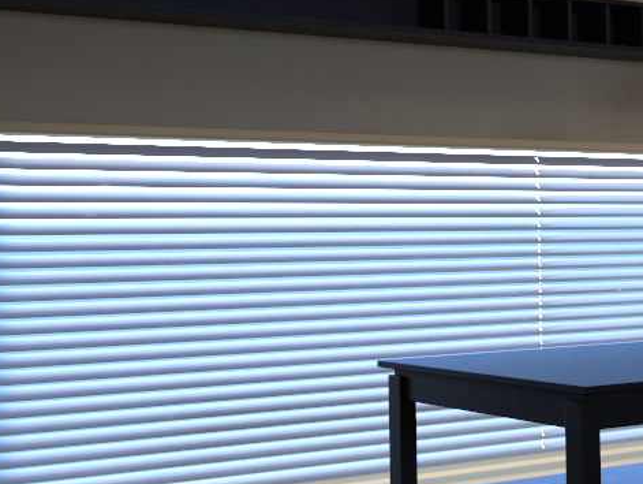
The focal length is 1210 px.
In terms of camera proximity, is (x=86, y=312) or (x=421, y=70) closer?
(x=86, y=312)

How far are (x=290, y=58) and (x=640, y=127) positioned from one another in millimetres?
1831

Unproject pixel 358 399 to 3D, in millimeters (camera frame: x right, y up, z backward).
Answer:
(153, -663, -5111)

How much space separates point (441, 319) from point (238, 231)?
3.58 feet

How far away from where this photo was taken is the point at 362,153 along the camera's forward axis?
5156 mm

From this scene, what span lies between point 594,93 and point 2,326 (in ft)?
8.99

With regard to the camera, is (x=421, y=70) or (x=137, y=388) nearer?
(x=137, y=388)

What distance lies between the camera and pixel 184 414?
184 inches

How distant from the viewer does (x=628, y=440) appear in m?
5.92

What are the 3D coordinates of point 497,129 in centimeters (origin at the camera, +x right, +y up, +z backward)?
(73, 47, -508)

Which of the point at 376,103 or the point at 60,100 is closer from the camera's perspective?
the point at 60,100

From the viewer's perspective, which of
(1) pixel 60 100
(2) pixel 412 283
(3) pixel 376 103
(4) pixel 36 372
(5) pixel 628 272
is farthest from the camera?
(5) pixel 628 272

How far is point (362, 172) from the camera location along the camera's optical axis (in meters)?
5.13

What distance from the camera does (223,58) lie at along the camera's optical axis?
4.40 m

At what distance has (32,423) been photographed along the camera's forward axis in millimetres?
4376

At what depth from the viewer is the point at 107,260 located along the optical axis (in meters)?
4.53

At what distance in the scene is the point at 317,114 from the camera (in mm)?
4615

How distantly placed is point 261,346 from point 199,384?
1.03ft

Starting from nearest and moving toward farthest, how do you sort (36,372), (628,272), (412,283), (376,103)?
(36,372)
(376,103)
(412,283)
(628,272)

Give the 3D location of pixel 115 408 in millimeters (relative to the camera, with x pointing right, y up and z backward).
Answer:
(-777, -625, -4524)

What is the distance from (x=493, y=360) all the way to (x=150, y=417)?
4.91 ft

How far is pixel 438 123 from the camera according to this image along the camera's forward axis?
4.92 m

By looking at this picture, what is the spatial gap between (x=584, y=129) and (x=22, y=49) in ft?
8.30
